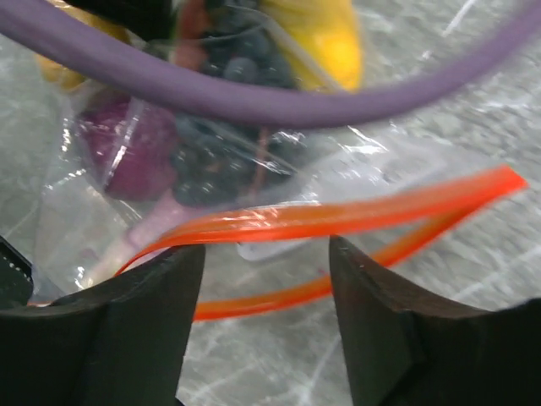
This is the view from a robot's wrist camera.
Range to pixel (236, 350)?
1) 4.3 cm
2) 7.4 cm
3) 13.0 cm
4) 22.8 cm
4)
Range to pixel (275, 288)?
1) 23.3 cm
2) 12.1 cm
1)
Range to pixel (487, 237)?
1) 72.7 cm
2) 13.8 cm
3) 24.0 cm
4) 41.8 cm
3)
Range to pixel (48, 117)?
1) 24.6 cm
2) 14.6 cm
1)
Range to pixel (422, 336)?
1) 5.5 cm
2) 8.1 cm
1)
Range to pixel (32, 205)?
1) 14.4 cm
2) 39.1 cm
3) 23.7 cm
3)
